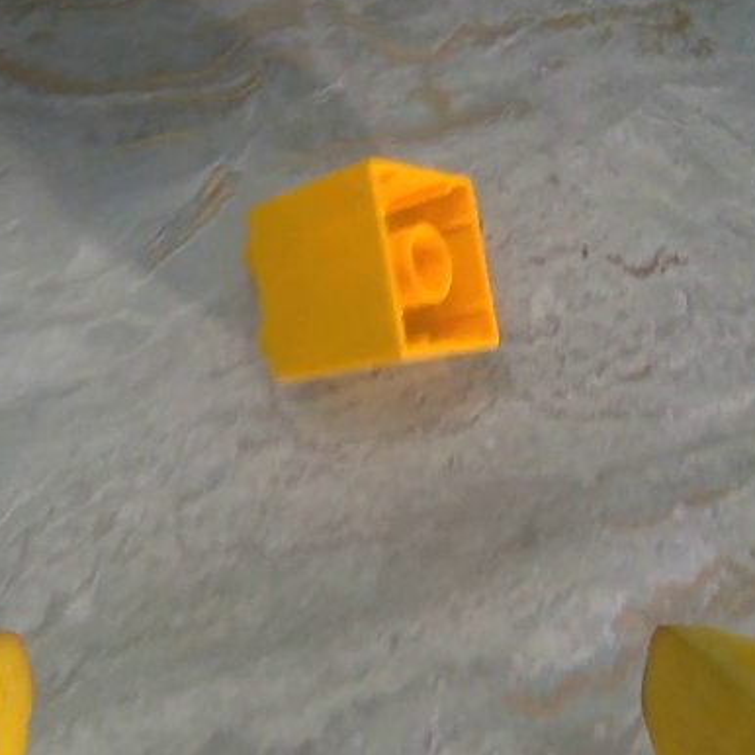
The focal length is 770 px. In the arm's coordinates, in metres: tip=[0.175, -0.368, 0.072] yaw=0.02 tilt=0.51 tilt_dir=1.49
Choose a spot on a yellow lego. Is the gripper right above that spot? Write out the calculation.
Yellow lego: at (366, 261)
Where the gripper would land: (317, 584)
Gap right in the picture ≈ 0.006 m
Gap up in the picture ≈ 0.056 m
Picture right, in the arm's axes = (cos(yaw), sin(yaw)) = (cos(0.02), sin(0.02)) = (1.000, 0.020)
Picture up, in the arm's axes = (-sin(yaw), cos(yaw)) = (-0.020, 1.000)
Move = gap right × picture right + gap up × picture up = 0.006 × (1.000, 0.020) + 0.056 × (-0.020, 1.000) = (0.005, 0.056) m
New position = tip + move = (0.175, -0.368) + (0.005, 0.056) = (0.180, -0.312) m
Distance to move = √(0.005² + 0.056²) = 0.056 m
Lined up (within 0.02 m)? 0.056 ≥ 0.02, so no
